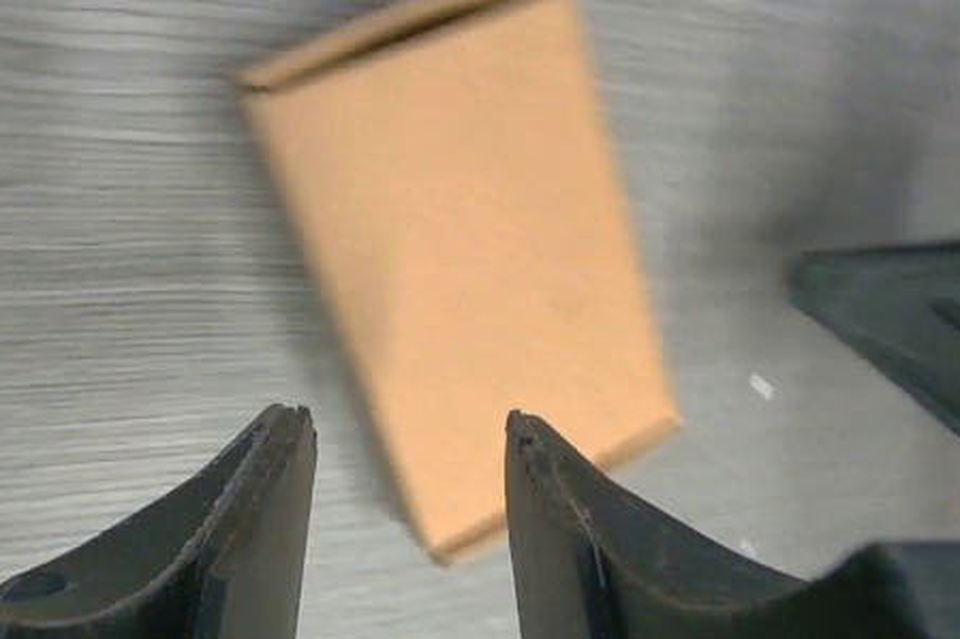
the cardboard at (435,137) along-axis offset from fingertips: 8 centimetres
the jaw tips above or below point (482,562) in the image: above
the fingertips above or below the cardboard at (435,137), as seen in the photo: below
